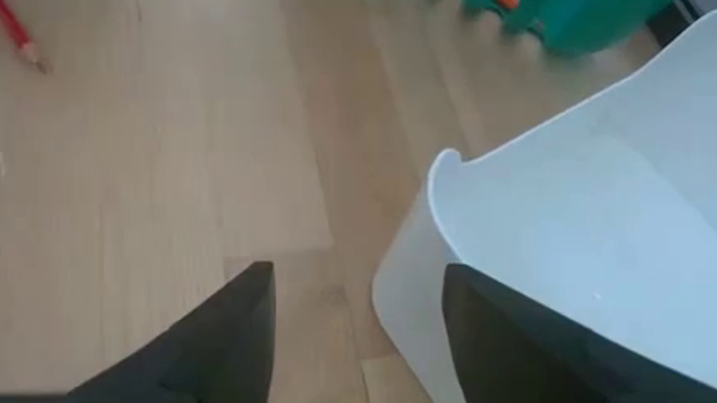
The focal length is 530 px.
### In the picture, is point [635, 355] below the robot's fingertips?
yes

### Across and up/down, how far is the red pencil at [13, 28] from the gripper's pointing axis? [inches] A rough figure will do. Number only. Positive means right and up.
-6, 2

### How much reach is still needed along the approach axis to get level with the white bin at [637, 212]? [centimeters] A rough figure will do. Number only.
15

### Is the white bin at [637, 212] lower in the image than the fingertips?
no

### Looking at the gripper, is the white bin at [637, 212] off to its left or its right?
right

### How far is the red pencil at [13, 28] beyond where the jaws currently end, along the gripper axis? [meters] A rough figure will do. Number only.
0.16

